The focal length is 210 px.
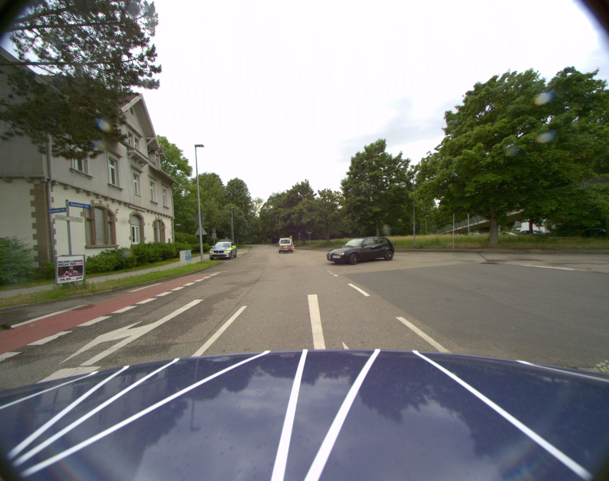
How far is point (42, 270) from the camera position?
32.8 feet

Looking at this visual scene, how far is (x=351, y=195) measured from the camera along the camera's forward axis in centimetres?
2338

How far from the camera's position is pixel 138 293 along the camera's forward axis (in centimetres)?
758

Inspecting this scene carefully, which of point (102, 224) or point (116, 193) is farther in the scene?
point (116, 193)

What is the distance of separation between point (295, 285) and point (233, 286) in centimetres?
233

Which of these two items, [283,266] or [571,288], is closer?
[571,288]

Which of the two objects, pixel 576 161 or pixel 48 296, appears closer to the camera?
pixel 48 296

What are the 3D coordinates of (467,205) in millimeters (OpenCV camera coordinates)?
(12788, -2940, 16929)

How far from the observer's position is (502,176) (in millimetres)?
14468

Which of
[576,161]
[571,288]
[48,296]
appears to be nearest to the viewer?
[571,288]

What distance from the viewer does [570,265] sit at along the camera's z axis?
9097 mm

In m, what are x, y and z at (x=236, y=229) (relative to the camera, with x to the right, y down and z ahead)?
(-16.79, -3.26, 51.63)

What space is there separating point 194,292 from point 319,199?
106 ft

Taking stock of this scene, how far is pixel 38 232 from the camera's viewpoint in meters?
10.00

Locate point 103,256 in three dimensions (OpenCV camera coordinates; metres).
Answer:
(-11.95, 0.81, 12.63)

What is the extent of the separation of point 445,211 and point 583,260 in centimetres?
1259

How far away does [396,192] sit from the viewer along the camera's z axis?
69.0ft

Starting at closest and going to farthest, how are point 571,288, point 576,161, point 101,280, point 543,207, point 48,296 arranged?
1. point 571,288
2. point 48,296
3. point 101,280
4. point 576,161
5. point 543,207

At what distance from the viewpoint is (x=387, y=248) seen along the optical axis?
1221 centimetres

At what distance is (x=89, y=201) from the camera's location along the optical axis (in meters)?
12.9

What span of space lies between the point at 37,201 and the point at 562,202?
1215 inches

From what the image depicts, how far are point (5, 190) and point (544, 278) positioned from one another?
2175 centimetres

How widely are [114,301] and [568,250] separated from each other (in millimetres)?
25581
